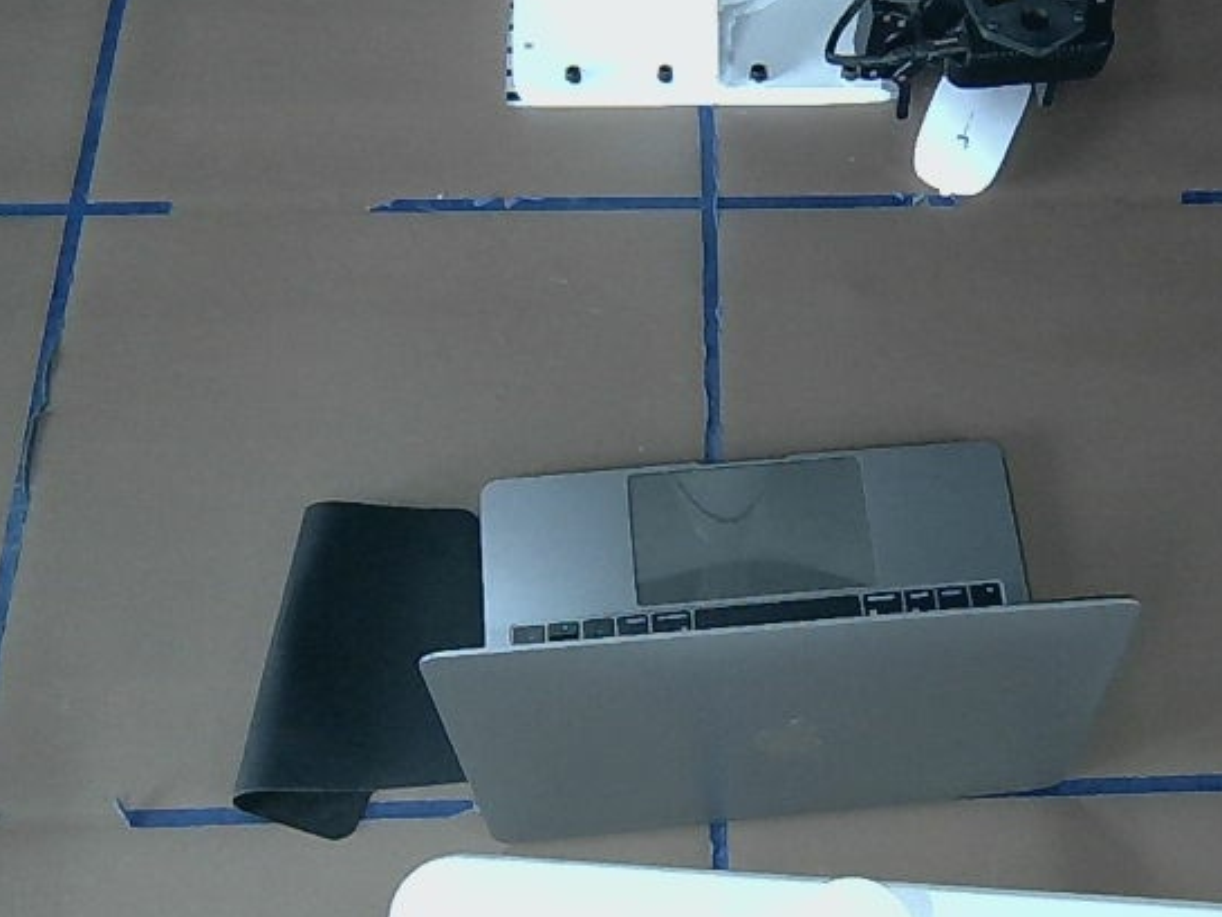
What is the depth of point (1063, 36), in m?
0.80
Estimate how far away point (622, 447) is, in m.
0.92
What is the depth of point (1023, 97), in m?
1.03
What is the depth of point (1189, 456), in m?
0.93
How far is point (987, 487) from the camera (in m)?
0.91
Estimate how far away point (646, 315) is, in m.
0.96
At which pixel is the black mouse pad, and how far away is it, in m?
(346, 711), 0.838 m
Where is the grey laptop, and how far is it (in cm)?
(671, 651), 65.1 cm
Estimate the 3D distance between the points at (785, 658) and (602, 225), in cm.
43.6
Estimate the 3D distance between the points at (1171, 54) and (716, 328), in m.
0.38
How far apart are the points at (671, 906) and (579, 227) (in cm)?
62.2
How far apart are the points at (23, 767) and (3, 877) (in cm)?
5.8
